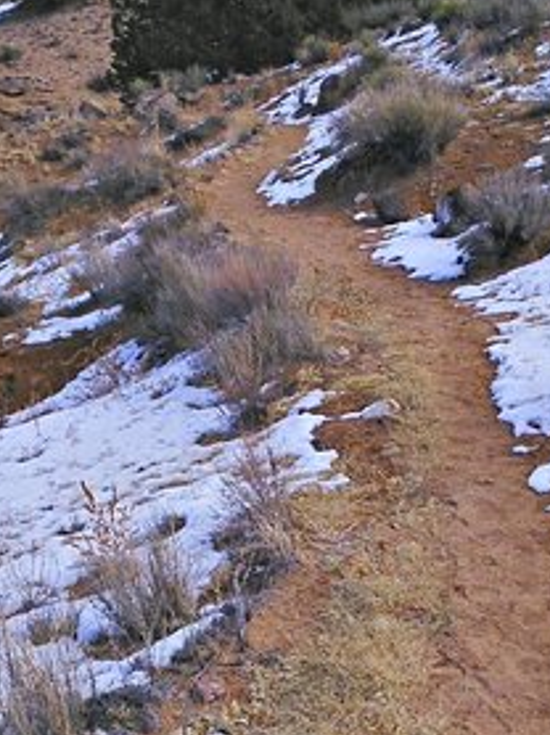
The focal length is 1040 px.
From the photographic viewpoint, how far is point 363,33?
21813 millimetres

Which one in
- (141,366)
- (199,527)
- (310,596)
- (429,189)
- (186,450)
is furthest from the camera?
(429,189)

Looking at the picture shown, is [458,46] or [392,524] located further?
[458,46]

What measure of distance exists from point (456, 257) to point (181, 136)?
10.4m

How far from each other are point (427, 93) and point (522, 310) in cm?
625

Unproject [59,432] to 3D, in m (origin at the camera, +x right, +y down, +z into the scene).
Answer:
(-1.68, 0.51, 8.15)

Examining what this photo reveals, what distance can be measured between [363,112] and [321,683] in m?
10.7

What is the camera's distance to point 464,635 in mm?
3998

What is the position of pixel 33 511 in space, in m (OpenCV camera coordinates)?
(-1.51, 0.90, 6.45)

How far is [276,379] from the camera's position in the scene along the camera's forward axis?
7259mm

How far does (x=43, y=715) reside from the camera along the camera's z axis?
356 centimetres

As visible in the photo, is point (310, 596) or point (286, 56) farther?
point (286, 56)

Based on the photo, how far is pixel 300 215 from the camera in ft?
40.9

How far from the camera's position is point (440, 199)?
10730 mm

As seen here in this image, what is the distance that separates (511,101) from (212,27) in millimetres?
12565

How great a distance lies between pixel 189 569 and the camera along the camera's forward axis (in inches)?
180

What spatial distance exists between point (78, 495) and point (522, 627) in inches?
132

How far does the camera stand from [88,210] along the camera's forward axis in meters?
16.0

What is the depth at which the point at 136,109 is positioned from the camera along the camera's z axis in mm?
22302

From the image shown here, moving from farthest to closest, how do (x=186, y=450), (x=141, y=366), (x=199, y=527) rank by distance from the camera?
1. (x=141, y=366)
2. (x=186, y=450)
3. (x=199, y=527)

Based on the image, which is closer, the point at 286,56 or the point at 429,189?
the point at 429,189

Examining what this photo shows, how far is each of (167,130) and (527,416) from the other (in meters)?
15.0

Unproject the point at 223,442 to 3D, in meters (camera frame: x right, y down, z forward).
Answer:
(-0.33, 0.49, 6.69)
